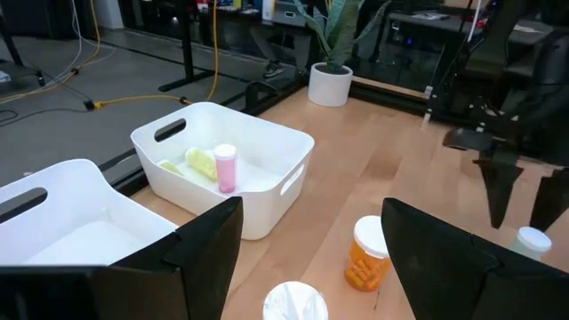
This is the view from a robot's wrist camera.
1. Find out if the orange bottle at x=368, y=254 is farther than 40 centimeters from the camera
No
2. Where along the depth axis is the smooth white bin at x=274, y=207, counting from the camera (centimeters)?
Looks like 30.8 centimeters.
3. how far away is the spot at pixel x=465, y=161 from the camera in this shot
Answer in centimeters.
50.9 centimeters or so.
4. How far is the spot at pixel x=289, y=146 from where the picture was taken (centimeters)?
Maybe 38.6 centimeters.
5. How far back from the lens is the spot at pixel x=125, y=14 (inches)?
149.9 inches or so.
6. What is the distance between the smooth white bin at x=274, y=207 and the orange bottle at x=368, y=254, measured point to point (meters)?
Estimated: 0.107 meters.
